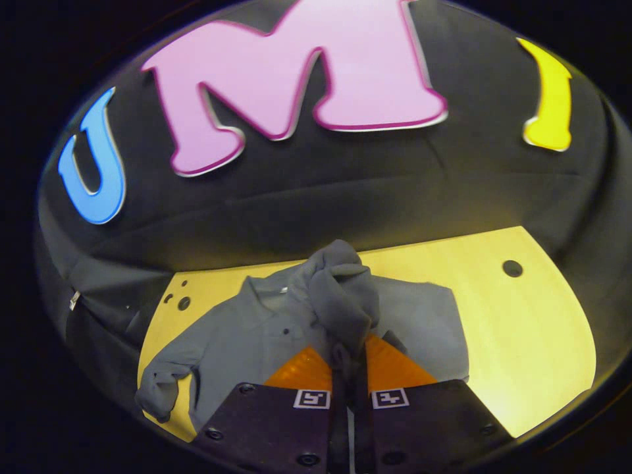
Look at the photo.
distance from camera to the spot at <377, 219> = 14.6 inches
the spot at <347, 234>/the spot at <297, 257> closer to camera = the spot at <347, 234>
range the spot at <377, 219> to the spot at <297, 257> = 8.8 inches
